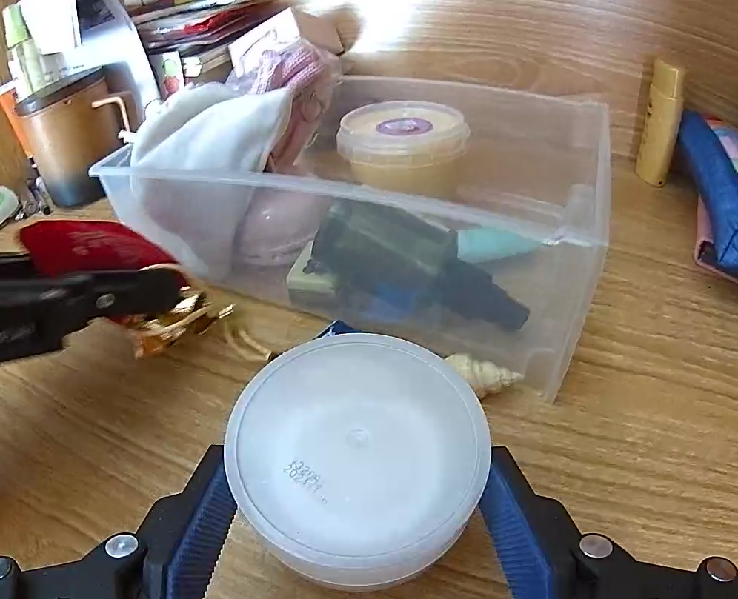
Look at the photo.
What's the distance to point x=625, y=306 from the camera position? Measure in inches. 8.4 in
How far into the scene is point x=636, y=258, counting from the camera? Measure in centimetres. 24.3 cm
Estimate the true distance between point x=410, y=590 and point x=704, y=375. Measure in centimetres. 16.7 cm
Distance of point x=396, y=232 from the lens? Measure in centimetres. 15.8 cm
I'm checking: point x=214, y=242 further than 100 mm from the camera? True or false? True
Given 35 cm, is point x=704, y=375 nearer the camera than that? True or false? True
